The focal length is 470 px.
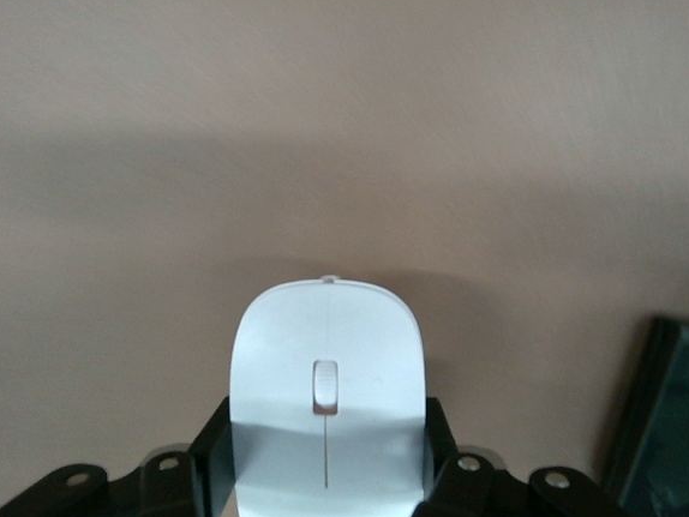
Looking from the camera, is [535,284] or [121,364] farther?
[121,364]

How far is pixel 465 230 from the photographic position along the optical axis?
157 millimetres

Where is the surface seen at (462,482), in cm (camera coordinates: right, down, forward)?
(2.7, 5.2, 10.5)

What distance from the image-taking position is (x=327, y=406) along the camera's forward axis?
0.414 feet

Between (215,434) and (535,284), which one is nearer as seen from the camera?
(215,434)

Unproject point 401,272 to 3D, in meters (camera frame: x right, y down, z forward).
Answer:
(0.020, 0.005, 0.164)

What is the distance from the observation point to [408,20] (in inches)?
5.67

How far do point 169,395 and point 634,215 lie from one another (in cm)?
18.4

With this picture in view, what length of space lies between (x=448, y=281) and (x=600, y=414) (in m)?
0.076

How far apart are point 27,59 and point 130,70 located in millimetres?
37

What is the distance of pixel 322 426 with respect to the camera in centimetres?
12.7

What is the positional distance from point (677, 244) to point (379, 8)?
123mm

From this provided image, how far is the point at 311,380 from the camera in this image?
12.6cm

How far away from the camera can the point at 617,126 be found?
0.143 m

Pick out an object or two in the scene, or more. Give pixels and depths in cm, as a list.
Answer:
- mouse (329, 400): 12.6 cm

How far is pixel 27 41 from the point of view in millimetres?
161

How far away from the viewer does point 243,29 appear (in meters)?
0.151

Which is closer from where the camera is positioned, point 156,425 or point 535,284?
point 535,284
